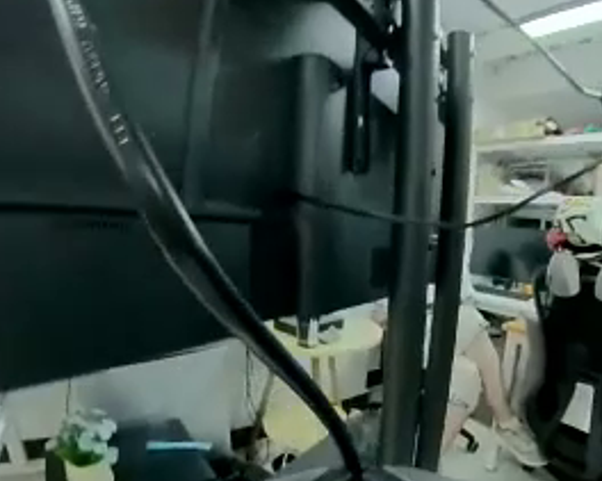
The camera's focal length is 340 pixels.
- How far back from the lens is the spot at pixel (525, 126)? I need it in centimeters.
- 221.3 centimeters
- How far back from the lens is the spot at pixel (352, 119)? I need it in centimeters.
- 43.7 centimeters
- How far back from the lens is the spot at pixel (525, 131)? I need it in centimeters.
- 221.1 centimeters
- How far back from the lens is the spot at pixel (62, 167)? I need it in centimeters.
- 21.8 centimeters
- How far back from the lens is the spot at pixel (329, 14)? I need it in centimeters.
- 44.1 centimeters
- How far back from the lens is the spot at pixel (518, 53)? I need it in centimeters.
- 270.9 centimeters
